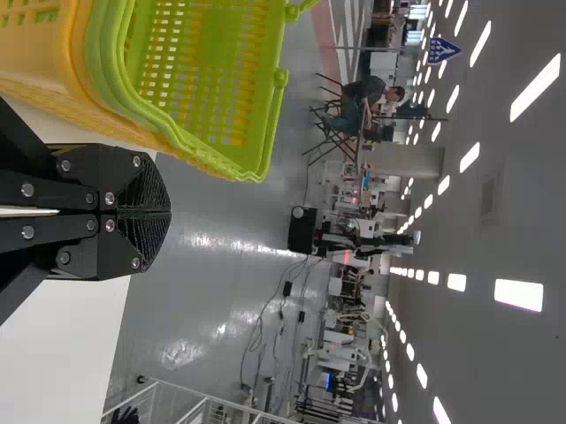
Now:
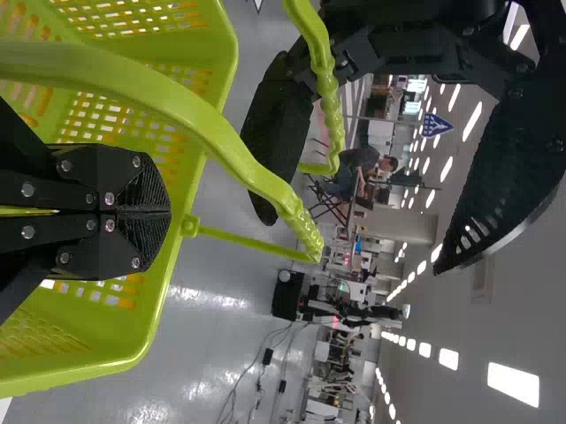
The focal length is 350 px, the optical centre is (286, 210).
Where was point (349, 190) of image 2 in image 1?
[356, 123]
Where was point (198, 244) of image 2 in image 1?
[219, 179]
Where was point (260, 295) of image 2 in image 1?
[276, 232]
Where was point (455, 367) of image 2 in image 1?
[462, 289]
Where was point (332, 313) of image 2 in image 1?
[346, 245]
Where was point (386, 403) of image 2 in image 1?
[396, 330]
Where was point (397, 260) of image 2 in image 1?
[403, 197]
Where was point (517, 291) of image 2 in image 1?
[524, 211]
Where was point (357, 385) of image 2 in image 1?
[370, 314]
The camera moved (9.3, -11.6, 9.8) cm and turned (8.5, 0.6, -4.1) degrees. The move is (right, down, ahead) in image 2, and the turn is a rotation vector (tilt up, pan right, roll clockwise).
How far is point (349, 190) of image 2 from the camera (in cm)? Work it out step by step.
Match in image 1: (356, 123)
Lens distortion: small
Corrected for the turn = (356, 123) rotated by (-8.5, -0.6, 4.1) degrees = (355, 182)
Disparity in y = 182 - 190 = -8 px, too small to triangulate
Depth by eye ~ 461.9 cm
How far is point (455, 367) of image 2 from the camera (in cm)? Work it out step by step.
Match in image 1: (462, 289)
Lens distortion: small
Corrected for the turn = (462, 289) rotated by (-8.5, -0.6, 4.1) degrees = (458, 358)
Disparity in y = 358 - 367 = -9 px, too small to triangulate
Depth by eye ~ 525.1 cm
